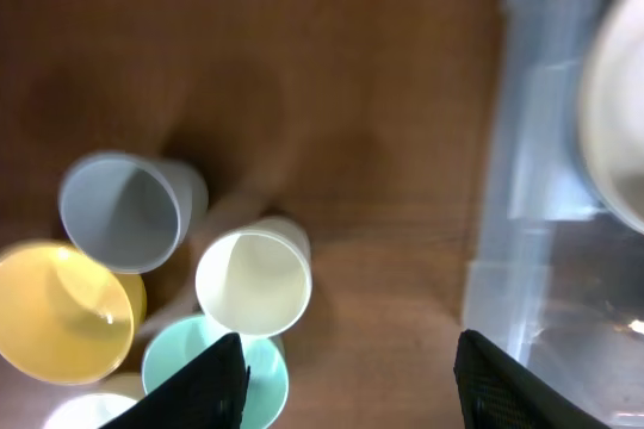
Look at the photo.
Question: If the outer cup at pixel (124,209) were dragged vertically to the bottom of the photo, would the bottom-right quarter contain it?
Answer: no

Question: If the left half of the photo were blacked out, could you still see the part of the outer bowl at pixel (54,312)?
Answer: no

